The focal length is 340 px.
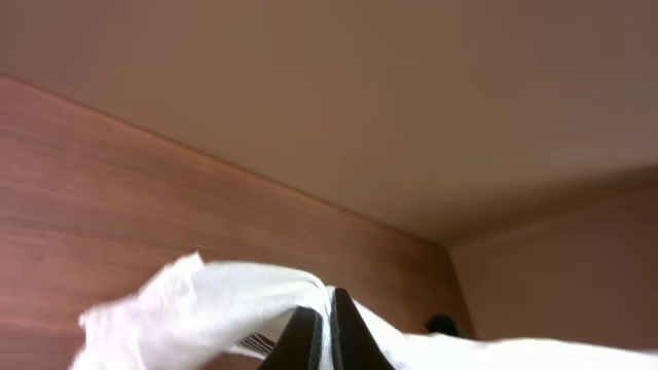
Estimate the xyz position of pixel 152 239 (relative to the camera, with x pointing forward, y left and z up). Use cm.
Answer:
(55.9, 29.8, -9.1)

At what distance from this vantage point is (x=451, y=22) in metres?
0.49

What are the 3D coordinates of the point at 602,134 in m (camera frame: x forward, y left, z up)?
(0.719, -0.595, 0.113)

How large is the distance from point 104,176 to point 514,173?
87.8 cm

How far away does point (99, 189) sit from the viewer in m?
0.55

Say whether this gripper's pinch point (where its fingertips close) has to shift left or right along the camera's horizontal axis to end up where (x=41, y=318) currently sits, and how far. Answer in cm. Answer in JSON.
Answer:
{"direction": "left", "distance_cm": 36.6}

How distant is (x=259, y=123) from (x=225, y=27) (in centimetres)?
19.9

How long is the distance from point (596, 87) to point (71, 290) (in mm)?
924

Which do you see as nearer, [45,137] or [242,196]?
[45,137]

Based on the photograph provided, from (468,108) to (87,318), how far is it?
706mm

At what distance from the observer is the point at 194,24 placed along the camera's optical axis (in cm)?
48.3

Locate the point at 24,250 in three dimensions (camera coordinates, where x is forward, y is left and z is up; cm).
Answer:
(44.4, 41.1, -8.7)

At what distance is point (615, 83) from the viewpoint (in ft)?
1.99

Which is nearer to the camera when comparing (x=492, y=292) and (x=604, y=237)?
(x=604, y=237)

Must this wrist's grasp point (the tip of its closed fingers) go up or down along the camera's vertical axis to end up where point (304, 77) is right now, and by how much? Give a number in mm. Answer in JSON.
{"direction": "up", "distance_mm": 218}

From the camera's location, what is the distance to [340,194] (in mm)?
873

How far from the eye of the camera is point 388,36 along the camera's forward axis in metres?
0.51

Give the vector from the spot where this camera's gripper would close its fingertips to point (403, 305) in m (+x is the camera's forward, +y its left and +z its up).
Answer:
(0.784, -0.195, -0.283)

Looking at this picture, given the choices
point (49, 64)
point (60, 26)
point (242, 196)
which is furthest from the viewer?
point (242, 196)

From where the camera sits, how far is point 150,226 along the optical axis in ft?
1.86

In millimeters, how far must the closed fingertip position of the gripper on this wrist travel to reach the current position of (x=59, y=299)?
512

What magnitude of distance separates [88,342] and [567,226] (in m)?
1.15

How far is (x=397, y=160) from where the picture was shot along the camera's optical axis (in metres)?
0.77

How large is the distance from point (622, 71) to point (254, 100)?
65.6cm

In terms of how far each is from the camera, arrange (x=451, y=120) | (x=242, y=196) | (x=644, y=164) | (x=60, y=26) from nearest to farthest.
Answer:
(x=60, y=26)
(x=451, y=120)
(x=242, y=196)
(x=644, y=164)

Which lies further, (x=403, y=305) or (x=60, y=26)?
(x=403, y=305)

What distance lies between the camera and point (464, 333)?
99.1cm
